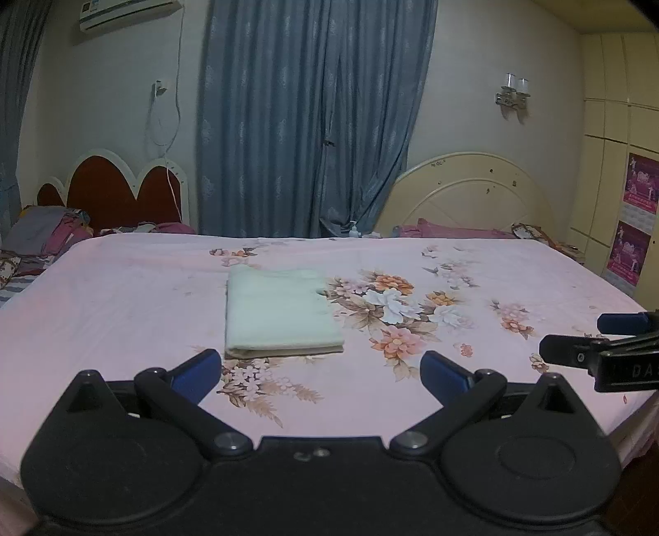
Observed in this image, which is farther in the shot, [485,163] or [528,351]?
[485,163]

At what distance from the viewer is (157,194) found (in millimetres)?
1744

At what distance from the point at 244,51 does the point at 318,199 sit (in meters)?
1.08

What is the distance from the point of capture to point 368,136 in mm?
1796

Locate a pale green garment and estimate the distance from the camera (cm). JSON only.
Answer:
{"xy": [280, 313], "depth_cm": 51.1}

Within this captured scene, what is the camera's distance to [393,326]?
54.5cm

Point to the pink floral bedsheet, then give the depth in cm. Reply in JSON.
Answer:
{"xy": [123, 313], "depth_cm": 49.5}

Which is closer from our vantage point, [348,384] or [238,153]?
[348,384]

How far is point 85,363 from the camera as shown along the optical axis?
0.36 meters

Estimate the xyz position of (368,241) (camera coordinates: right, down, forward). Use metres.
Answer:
(0.143, -0.119, 0.932)

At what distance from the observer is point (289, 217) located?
1.93 metres

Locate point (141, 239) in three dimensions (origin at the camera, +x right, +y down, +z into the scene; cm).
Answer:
(-53.7, -12.1, 79.5)

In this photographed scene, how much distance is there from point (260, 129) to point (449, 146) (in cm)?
129.1

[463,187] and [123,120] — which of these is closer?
[123,120]

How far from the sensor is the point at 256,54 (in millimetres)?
1447

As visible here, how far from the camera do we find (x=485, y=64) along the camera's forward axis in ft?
5.34

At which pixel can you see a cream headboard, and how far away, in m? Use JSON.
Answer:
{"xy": [473, 193], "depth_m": 2.024}

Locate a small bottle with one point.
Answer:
(354, 230)

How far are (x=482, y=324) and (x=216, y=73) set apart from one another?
1896mm

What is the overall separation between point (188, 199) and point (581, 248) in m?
3.36

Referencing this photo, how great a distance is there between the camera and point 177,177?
1738 millimetres

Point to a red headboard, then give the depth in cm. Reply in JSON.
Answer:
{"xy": [111, 190], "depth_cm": 166.4}
